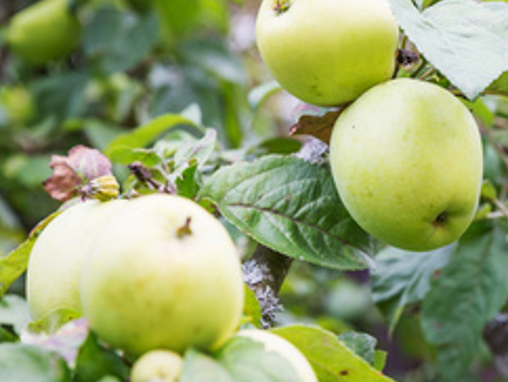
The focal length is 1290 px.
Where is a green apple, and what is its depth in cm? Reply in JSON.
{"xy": [408, 164], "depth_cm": 52.3}
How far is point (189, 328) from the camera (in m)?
0.469
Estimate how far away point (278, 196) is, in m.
0.576
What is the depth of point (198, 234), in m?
0.476
